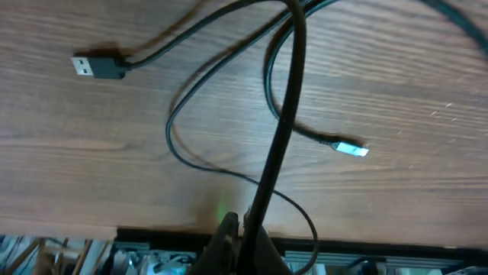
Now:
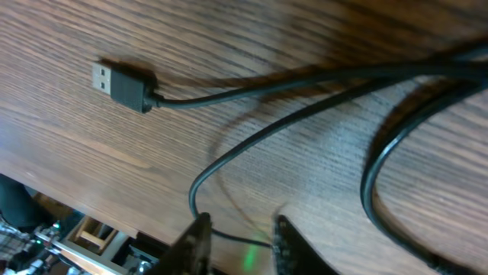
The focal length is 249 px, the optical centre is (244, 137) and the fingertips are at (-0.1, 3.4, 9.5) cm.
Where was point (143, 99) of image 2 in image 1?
[117, 69]
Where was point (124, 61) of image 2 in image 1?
[93, 48]
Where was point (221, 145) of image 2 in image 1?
[176, 103]
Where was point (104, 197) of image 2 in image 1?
[78, 201]
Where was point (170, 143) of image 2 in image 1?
[140, 115]
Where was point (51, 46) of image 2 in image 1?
[34, 62]
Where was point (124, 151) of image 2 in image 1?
[100, 138]
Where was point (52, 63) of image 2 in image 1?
[33, 75]
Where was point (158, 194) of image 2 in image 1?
[134, 171]
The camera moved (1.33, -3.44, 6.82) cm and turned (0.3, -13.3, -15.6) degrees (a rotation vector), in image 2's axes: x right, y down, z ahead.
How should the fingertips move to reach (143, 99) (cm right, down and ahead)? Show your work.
Match in image 1: (117, 69)
Lens distortion: small
Without the rotation = (117, 69) rotated by (-0.3, 13.3, 15.6) degrees = (203, 54)
Parallax in x = 203 − 143 = 60 px
Pixels from centre = 203 − 244 = -41 px
Depth = (focal length × move right − pixels from centre × move ahead) ÷ parallax = (249 × 1.33 − (-41) × 6.82) ÷ 60 = (331.17 − (-279.62)) ÷ 60 = 610.79 ÷ 60 = 10.2 cm
Right of the camera = (x − centre x) × depth ÷ focal length = (143 − 244) × 10.2 ÷ 249 = -4.1 cm
Down from the camera = (y − centre y) × depth ÷ focal length = (99 − 137) × 10.2 ÷ 249 = -1.6 cm
Offset = (right, down, depth) − fingertips = (-4.1, -1.6, 10.2) − (-0.1, 3.4, 9.5) = (-4.0, -5.0, 0.7) cm
Between the fingers? no
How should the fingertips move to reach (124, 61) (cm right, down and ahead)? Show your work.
Match in image 1: (93, 48)
Lens distortion: small
Without the rotation = (93, 48) rotated by (-0.3, 13.3, 15.6) degrees = (188, 31)
Parallax in x = 188 − 124 = 64 px
Pixels from centre = 188 − 244 = -56 px
Depth = (focal length × move right − pixels from centre × move ahead) ÷ parallax = (249 × 1.33 − (-56) × 6.82) ÷ 64 = (331.17 − (-381.92)) ÷ 64 = 713.09 ÷ 64 = 11.1 cm
Right of the camera = (x − centre x) × depth ÷ focal length = (124 − 244) × 11.1 ÷ 249 = -5.3 cm
Down from the camera = (y − centre y) × depth ÷ focal length = (61 − 137) × 11.1 ÷ 249 = -3.4 cm
Offset = (right, down, depth) − fingertips = (-5.3, -3.4, 11.1) − (-0.1, 3.4, 9.5) = (-5.2, -6.8, 1.6) cm
Between the fingers? no
